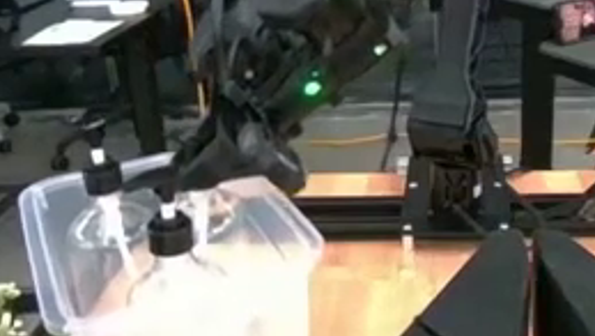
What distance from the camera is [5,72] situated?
371.5 centimetres

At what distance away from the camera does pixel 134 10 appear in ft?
7.714

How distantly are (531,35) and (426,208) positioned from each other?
0.636 metres

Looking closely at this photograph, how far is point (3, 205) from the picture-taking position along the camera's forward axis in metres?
3.065

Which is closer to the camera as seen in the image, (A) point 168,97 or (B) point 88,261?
(B) point 88,261

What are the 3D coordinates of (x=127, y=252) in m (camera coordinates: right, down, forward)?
(-0.125, 0.063, 0.615)

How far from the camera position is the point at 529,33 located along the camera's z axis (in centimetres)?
131.0

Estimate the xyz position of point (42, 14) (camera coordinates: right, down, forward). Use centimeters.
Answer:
(-71.9, -44.8, 234.4)

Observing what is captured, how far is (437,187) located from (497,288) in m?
0.745

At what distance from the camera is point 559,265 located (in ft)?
0.283

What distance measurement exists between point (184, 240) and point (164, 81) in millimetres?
2985

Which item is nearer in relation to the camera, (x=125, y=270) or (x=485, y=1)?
(x=125, y=270)

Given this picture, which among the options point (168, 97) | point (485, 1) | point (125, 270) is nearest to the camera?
point (125, 270)

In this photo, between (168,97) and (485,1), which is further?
(168,97)

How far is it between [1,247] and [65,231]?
7.555 feet

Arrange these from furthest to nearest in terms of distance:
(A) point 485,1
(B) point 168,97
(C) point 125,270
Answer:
(B) point 168,97 → (A) point 485,1 → (C) point 125,270

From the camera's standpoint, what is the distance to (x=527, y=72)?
130.7cm

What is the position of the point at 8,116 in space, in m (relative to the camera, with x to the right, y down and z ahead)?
(-1.234, -0.235, 3.597)

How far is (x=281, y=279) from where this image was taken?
57.0cm

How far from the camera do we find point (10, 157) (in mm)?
3456

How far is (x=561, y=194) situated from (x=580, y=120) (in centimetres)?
148.0

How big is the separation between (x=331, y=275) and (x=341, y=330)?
9.8 centimetres

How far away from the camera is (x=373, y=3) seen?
0.566m
